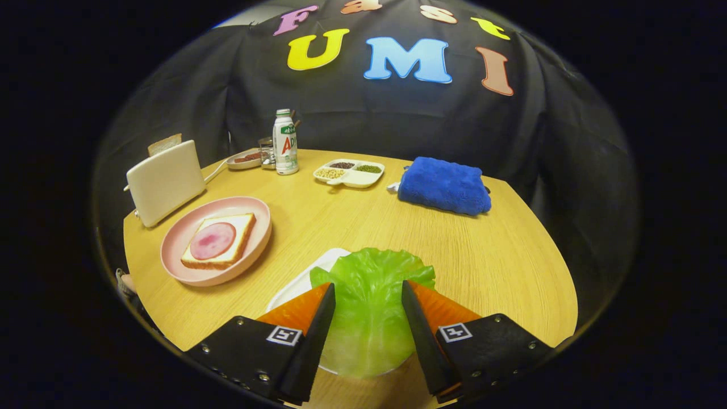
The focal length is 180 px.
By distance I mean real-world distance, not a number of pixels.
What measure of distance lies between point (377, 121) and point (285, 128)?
1.203 ft

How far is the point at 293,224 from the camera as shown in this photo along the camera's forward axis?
27.7 cm

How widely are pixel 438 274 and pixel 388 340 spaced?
12.2 centimetres

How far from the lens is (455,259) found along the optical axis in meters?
0.217

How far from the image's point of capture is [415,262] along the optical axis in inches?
6.83

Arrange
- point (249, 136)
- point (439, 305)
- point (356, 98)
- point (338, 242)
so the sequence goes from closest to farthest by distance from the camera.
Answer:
point (439, 305)
point (338, 242)
point (356, 98)
point (249, 136)

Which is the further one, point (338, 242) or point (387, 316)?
point (338, 242)

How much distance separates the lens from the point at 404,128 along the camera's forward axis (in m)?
0.610

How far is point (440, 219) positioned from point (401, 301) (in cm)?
20.5

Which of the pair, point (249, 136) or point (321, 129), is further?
point (249, 136)

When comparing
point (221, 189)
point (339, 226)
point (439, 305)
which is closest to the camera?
point (439, 305)

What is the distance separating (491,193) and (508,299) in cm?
34.7

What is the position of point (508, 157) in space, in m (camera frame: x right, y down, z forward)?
(0.573, -0.237, 0.560)

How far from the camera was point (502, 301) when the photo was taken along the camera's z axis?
14.5cm

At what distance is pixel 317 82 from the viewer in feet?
1.831

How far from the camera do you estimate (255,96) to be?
1.988 ft

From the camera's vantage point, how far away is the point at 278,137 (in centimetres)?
39.1

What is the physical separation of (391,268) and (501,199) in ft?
1.294

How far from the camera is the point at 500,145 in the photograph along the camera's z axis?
544mm

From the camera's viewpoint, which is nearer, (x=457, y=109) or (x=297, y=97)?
(x=457, y=109)

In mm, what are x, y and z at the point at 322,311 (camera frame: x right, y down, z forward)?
(-29, 76, 96)

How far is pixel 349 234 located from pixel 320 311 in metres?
0.171

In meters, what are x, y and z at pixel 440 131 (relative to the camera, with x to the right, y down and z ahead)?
(0.265, -0.324, 0.584)
